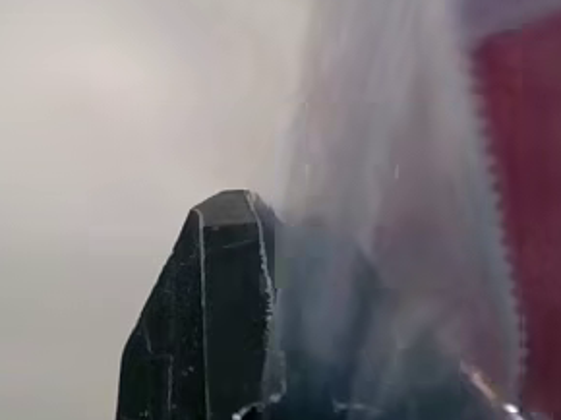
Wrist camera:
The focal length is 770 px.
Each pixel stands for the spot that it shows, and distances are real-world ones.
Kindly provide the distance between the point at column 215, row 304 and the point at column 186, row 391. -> 1.0 centimetres.
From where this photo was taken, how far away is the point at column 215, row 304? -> 7.4 centimetres.
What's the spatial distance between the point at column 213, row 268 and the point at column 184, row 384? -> 1.4 centimetres.
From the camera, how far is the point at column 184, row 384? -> 6.7 centimetres.
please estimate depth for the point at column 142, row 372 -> 7.1 centimetres.
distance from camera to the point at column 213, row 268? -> 7.7 centimetres.
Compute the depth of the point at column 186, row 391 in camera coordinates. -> 6.6 centimetres.
